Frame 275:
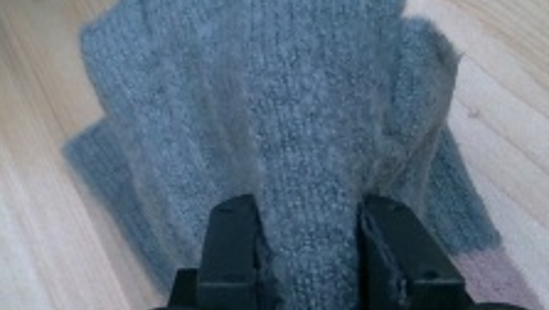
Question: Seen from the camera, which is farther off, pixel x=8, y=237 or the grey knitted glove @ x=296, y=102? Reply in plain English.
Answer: pixel x=8, y=237

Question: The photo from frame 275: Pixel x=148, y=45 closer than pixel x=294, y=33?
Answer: no

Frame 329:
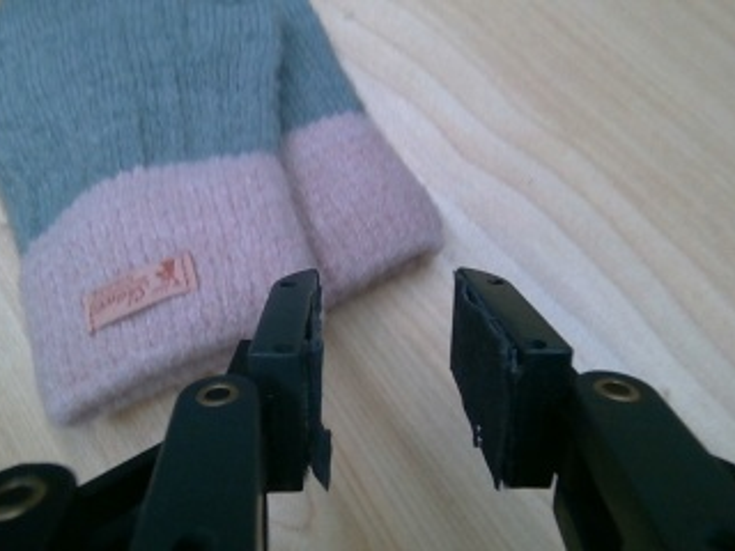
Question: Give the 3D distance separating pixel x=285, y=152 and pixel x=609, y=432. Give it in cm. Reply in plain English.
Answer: My estimate is 11.9 cm.

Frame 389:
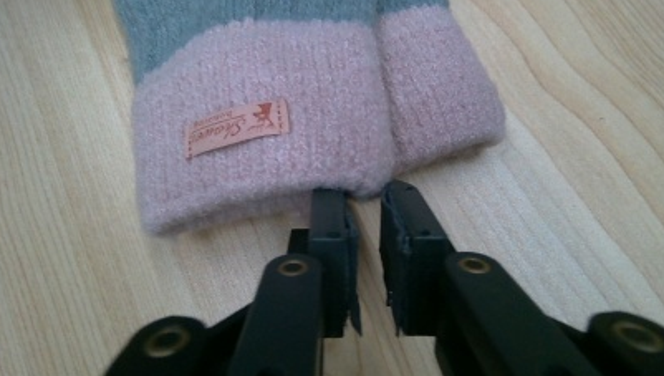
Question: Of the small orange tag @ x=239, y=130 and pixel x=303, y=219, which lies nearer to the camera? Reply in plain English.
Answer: Looks like the small orange tag @ x=239, y=130.

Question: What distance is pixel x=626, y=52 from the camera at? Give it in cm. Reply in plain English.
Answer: The camera is 13.4 cm from pixel x=626, y=52.

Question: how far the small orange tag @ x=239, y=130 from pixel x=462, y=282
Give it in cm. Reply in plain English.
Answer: Around 6.2 cm.

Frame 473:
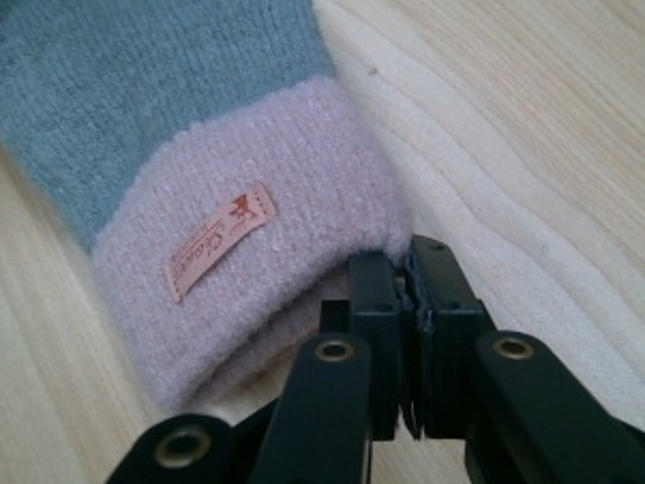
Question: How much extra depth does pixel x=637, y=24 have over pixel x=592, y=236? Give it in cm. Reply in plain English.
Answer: About 2.6 cm further away.

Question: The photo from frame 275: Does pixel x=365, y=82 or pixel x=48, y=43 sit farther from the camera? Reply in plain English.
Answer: Looks like pixel x=48, y=43.

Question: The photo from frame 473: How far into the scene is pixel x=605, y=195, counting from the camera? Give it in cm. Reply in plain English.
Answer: Maybe 15.6 cm.

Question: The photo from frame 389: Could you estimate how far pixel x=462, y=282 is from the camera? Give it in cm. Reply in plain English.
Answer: It's roughly 6.4 cm from the lens.

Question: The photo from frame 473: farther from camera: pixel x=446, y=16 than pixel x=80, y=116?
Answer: yes

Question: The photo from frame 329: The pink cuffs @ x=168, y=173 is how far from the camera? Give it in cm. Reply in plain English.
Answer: Somewhere near 14.1 cm.

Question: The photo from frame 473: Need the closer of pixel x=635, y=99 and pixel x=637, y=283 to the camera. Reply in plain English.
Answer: That would be pixel x=637, y=283.

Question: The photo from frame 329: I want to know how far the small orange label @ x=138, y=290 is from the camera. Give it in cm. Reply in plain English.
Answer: 12.9 cm from the camera.

